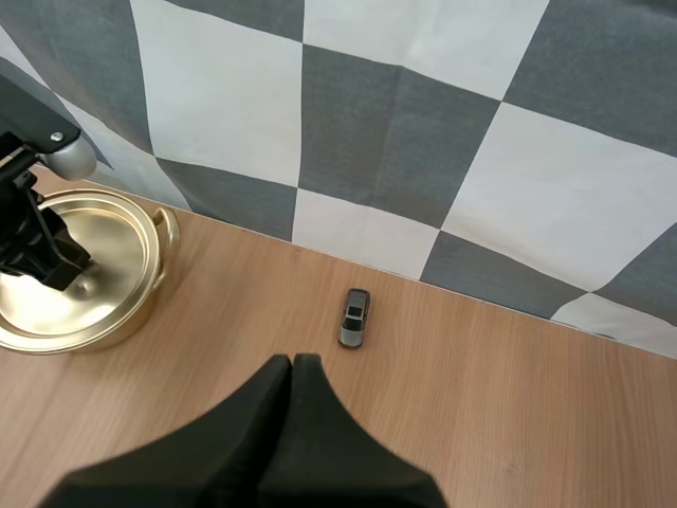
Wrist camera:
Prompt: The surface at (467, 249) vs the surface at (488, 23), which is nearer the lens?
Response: the surface at (488, 23)

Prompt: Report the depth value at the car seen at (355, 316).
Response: 16.9 in

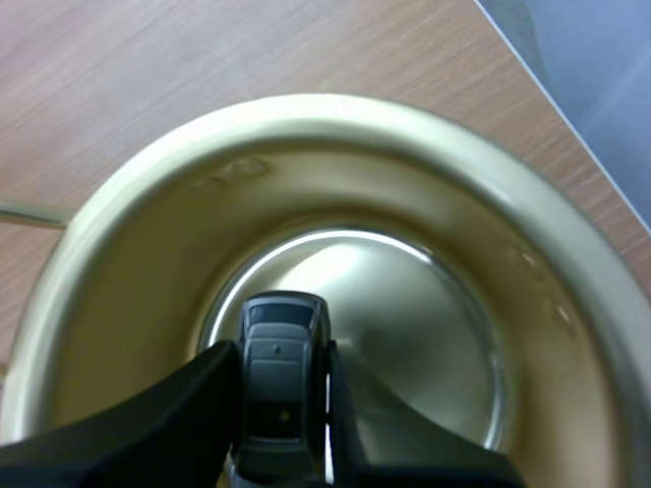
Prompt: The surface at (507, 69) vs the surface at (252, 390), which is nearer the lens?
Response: the surface at (252, 390)

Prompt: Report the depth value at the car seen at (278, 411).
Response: 3.8 in

